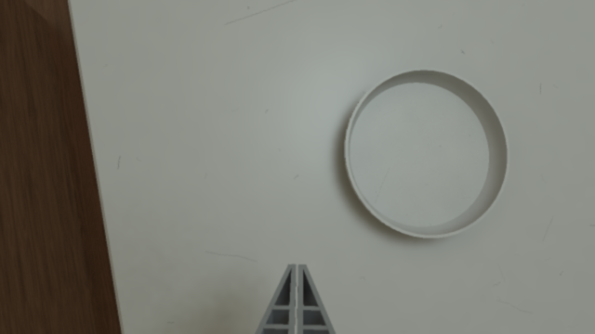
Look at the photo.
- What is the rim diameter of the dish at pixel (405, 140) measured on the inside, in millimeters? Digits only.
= 87
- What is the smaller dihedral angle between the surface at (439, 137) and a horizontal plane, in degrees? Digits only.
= 0
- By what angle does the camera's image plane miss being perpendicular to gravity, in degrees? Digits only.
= 8
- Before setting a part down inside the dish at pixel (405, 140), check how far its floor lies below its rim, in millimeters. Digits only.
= 10
